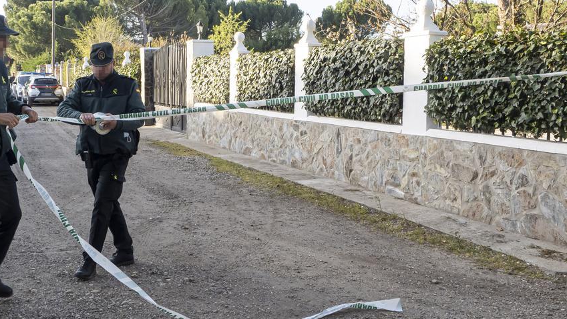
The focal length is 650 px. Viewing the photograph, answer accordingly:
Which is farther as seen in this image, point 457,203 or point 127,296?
point 457,203

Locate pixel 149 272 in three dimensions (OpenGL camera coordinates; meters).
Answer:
(-1.08, -0.91, -5.16)

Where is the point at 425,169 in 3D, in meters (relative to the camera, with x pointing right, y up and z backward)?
(1.74, -0.13, -8.01)

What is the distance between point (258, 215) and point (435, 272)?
262 centimetres

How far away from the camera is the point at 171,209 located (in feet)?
25.3

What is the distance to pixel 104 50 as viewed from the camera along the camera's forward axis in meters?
5.12

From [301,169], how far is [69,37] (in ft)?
181

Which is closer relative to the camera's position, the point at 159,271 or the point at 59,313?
the point at 59,313

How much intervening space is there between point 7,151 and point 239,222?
10.5ft

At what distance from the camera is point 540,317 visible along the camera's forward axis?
4.35 metres

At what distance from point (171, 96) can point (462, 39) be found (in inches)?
509

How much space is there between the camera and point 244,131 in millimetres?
13236

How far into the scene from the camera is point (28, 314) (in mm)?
4168

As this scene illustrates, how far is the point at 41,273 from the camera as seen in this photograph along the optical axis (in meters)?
5.06

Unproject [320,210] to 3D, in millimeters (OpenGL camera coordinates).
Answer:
(441, -616, -7836)

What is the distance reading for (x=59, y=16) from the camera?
6097 cm

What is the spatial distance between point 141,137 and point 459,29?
8.20 metres

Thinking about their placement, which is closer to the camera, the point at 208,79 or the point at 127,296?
the point at 127,296

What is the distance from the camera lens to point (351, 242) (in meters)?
6.34

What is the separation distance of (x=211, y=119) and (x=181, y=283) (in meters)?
10.4

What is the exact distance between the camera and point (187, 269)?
527 cm

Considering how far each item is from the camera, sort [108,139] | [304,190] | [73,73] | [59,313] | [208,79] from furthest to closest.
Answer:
1. [73,73]
2. [208,79]
3. [304,190]
4. [108,139]
5. [59,313]

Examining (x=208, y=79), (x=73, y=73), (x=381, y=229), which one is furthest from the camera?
(x=73, y=73)
